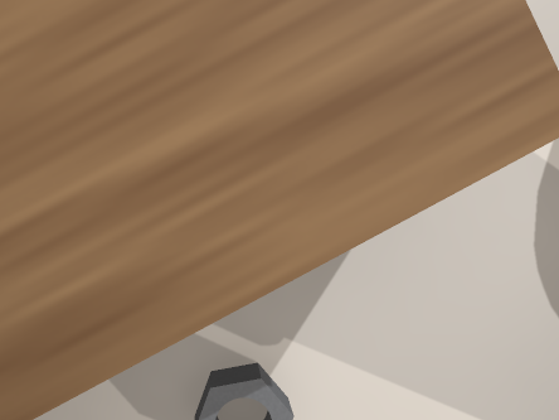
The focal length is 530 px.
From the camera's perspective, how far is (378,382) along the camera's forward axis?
0.415ft

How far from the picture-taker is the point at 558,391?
13.2 cm

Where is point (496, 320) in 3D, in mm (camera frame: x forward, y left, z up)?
(129, -51, -26)

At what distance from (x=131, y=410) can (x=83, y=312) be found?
6.8 centimetres

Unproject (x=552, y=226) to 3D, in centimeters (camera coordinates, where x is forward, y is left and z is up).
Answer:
(12.9, -6.4, -0.4)

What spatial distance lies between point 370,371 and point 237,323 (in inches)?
1.33

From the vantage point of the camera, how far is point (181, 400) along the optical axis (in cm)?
12.1

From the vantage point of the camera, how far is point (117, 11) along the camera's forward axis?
0.06m

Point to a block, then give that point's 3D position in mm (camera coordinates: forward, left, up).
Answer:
(141,177), at (63, 17, 4)

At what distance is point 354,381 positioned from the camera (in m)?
0.13

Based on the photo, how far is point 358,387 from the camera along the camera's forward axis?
0.414 feet

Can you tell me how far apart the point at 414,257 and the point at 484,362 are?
0.100ft

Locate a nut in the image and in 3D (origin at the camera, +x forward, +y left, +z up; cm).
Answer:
[239,386], at (11.2, 0.9, -3.8)

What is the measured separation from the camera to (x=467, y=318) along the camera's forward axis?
12.8 centimetres

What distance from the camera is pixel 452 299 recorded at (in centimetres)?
12.7
